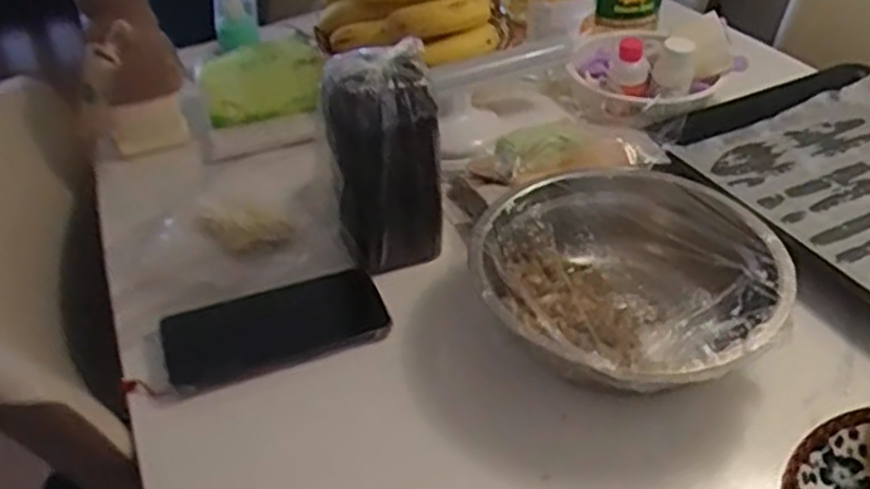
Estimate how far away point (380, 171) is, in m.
0.584
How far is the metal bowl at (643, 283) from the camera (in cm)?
56.1
